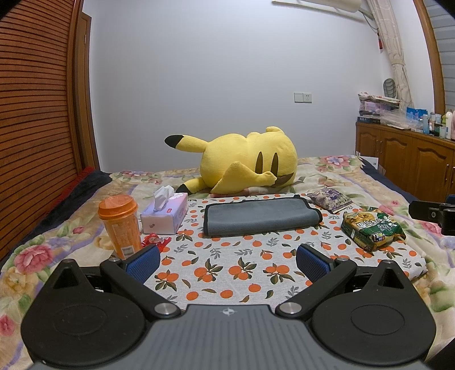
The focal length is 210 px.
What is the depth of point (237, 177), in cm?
73.1
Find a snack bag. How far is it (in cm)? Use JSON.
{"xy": [373, 229], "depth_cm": 40.2}
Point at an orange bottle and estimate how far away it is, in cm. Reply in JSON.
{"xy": [117, 210], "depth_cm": 35.4}
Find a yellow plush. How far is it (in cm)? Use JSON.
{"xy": [236, 162], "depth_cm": 70.5}
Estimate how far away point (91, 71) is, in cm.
148.4
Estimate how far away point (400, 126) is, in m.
1.173
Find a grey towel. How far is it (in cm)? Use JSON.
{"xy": [256, 216], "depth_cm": 56.3}
